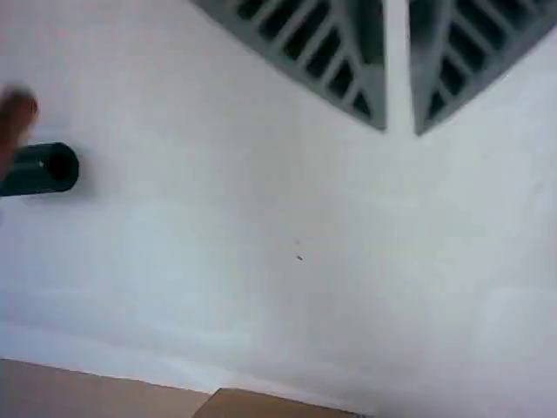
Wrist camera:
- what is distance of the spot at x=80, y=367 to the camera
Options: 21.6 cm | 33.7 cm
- 21.6 cm
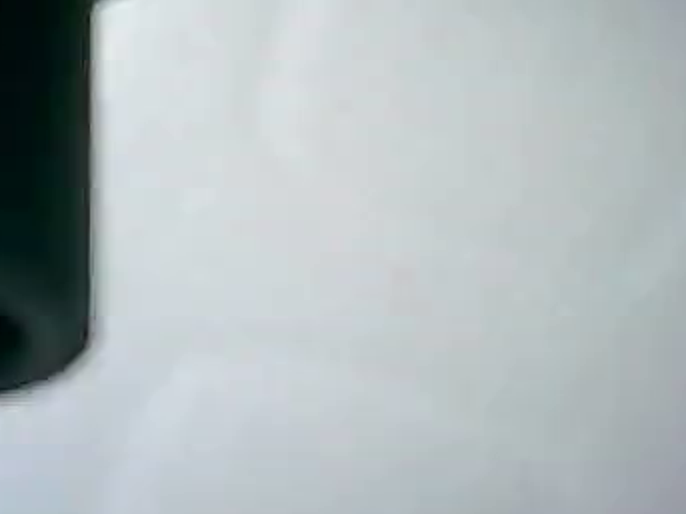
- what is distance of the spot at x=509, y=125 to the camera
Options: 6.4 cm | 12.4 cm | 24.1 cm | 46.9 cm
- 24.1 cm
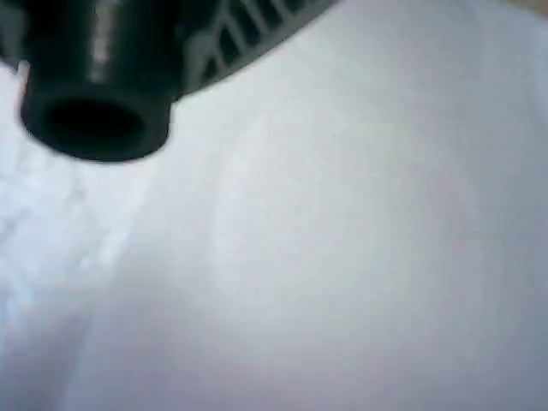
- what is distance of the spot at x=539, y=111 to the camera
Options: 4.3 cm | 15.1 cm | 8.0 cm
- 15.1 cm
